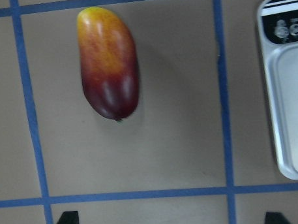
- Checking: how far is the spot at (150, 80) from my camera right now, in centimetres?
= 35.3
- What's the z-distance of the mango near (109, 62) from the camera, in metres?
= 0.308
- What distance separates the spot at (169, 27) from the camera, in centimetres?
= 34.4
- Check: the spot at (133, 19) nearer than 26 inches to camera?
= Yes
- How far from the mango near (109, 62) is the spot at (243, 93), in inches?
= 6.2
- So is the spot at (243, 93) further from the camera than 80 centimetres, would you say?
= No
